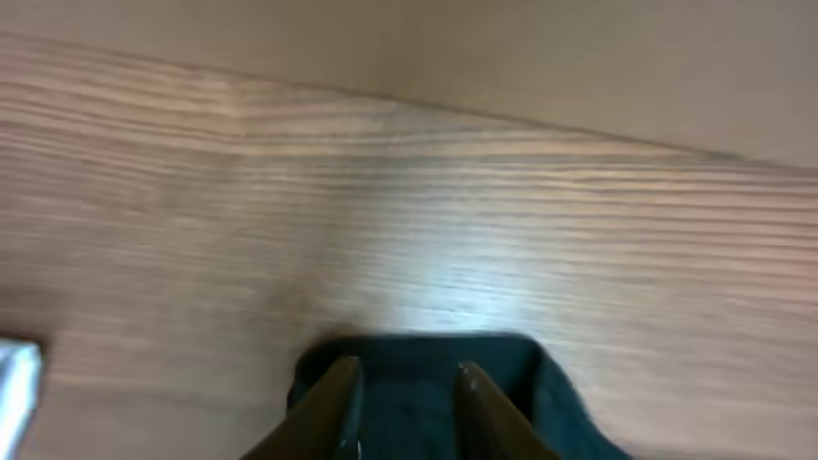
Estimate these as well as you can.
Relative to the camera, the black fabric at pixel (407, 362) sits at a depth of 20.3 centimetres.
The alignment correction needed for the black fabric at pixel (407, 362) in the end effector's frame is 0.1 centimetres to the left and 7.5 centimetres down.
